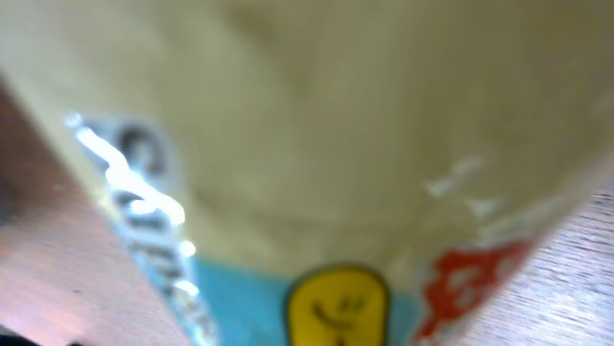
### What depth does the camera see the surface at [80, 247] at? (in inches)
approx. 10.1 inches

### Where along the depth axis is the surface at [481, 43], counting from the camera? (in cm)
approx. 9.3 centimeters

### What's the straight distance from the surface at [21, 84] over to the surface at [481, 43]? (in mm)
approx. 240 millimeters

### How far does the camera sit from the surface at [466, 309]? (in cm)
approx. 13.9 centimeters

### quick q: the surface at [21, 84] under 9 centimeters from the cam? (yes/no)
no

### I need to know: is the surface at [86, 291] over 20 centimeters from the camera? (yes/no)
yes

